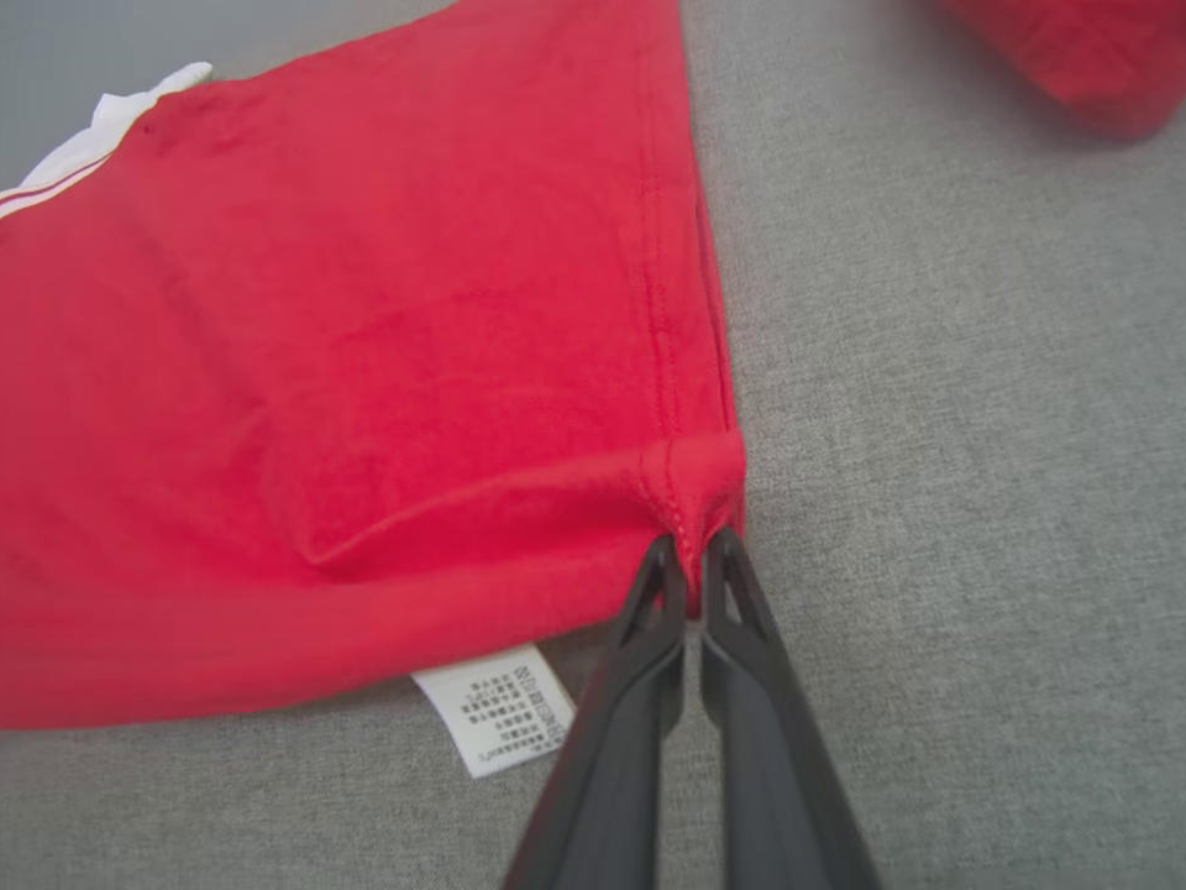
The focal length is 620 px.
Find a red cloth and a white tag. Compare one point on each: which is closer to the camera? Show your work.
Red cloth: at (316, 422), depth: about 17.3 cm
White tag: at (497, 694), depth: about 14.0 cm
Compare the depths: 14.0 < 17.3
Closer: white tag
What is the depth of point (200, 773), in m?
0.160
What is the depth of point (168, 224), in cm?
23.3
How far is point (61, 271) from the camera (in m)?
0.246
